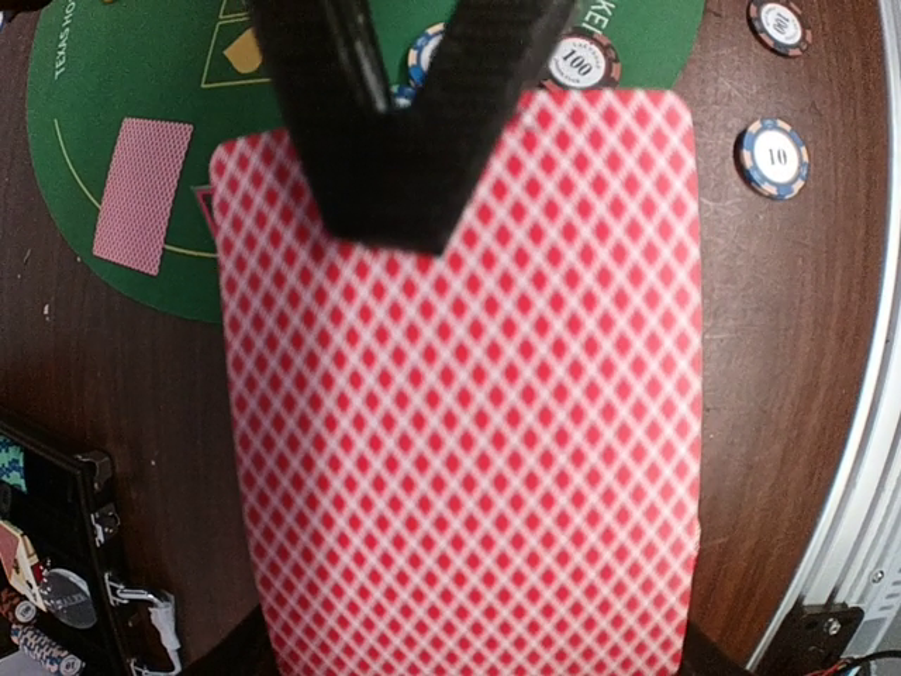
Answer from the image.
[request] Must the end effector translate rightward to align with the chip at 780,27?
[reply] Yep.
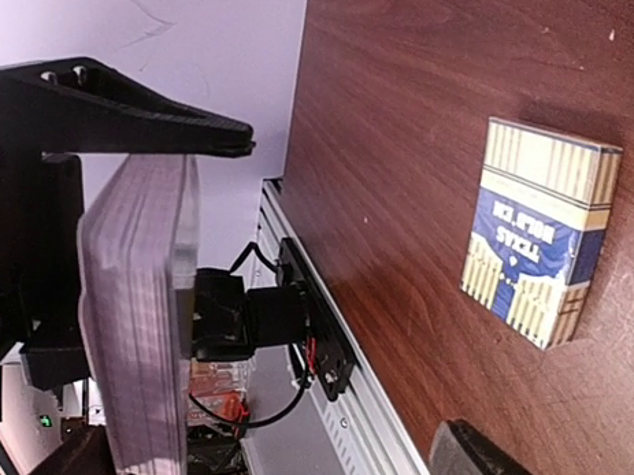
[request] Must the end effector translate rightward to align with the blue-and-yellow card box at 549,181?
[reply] Yep.
